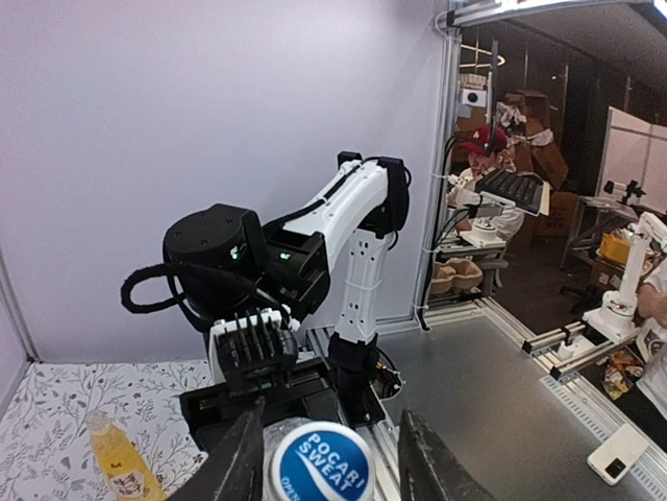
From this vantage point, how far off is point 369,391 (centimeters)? 65.7 cm
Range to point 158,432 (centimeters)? 52.9 cm
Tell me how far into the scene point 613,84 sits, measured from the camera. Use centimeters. 293.5 cm
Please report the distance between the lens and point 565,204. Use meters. 3.713 m
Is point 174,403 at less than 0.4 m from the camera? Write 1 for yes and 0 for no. 0
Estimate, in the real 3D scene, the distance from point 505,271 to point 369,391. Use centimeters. 283.6 cm
